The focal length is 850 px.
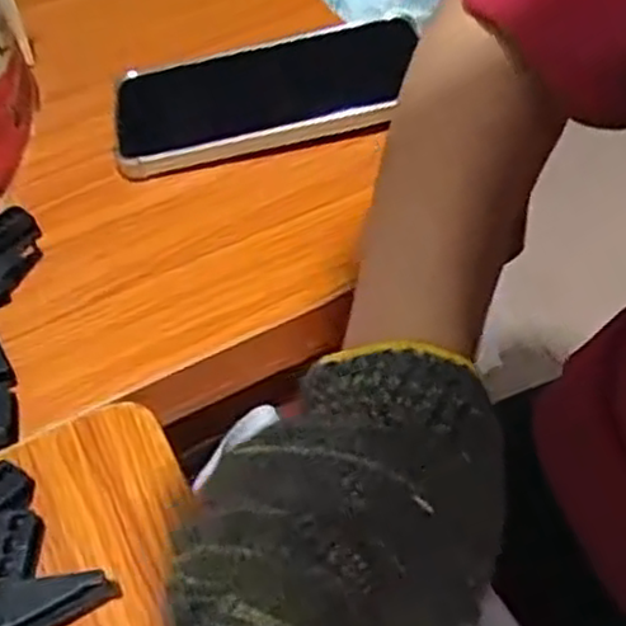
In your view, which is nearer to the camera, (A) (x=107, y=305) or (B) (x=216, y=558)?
(B) (x=216, y=558)

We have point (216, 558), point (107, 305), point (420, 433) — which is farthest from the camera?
point (107, 305)

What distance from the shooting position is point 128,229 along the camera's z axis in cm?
41.8

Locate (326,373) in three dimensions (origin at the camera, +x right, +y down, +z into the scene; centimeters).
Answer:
(0.4, 1.9, 26.1)

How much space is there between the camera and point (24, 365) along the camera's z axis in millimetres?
368

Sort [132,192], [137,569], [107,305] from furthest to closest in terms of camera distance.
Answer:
[132,192]
[107,305]
[137,569]

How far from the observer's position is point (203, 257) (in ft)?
1.306

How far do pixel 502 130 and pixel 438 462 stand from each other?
133mm

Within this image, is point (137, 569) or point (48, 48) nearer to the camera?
point (137, 569)

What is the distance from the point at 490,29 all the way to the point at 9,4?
304mm

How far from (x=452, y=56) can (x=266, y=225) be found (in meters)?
0.134

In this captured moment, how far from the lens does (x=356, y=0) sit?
1.047 m

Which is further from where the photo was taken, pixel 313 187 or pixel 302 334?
pixel 313 187

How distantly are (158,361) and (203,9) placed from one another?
28.1 centimetres

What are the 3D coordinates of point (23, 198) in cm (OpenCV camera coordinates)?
(-14.6, -5.7, 43.5)

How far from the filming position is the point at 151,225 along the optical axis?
0.417 m

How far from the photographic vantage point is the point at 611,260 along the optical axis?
0.804 meters

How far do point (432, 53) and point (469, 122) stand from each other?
0.035 meters

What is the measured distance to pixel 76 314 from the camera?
15.12 inches

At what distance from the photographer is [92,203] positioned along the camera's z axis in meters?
0.432

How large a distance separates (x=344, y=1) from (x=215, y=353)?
0.787 meters

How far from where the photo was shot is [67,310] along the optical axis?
38.5 centimetres

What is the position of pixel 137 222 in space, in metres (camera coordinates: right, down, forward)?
(-0.086, -0.044, 0.420)
